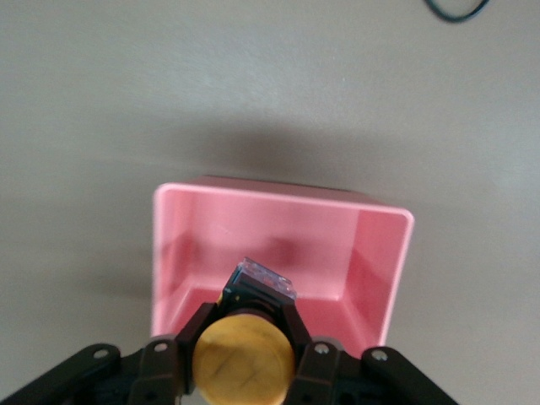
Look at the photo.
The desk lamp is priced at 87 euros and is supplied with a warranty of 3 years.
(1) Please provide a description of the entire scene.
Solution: A pink, open-topped rectangular container rests on a plain grey surface. In the foreground, a black gripper with a round yellowish part appears to hold a small, clear, shiny object over the container. Part of a dark, curved, cable-like object is visible at the top right edge.
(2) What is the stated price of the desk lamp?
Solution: 87 euros
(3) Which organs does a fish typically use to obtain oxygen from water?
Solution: A fish typically uses its gills to obtain oxygen from water.
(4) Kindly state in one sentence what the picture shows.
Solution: The picture shows a black gripper with a round yellowish part positioned over a pink rectangular container on a grey surface.
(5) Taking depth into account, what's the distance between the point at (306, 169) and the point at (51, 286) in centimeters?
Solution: 22.2
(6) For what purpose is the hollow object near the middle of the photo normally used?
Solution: It is normally used for holding or storing items.
